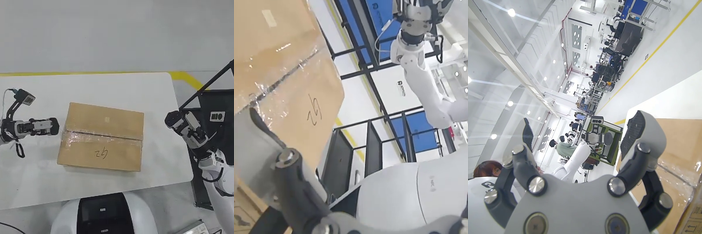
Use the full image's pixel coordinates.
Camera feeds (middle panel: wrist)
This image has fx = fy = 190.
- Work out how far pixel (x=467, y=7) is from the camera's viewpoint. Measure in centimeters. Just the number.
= 472.2
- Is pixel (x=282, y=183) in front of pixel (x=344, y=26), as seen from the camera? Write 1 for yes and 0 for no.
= 1
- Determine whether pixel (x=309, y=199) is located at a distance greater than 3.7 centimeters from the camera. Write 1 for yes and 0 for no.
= 1
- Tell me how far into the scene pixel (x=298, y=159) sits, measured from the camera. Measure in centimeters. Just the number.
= 8.5
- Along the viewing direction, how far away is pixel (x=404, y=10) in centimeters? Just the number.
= 39.8
